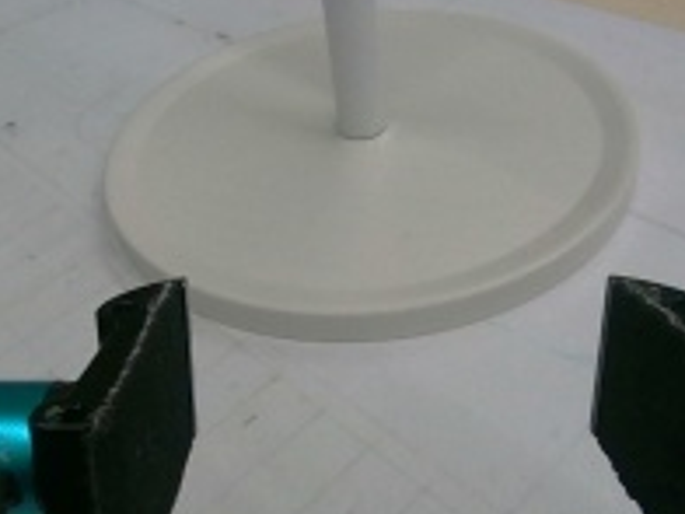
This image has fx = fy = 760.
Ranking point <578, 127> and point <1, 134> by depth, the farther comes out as point <1, 134>.
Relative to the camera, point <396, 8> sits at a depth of 41 cm.
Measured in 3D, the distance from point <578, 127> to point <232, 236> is 14 cm.
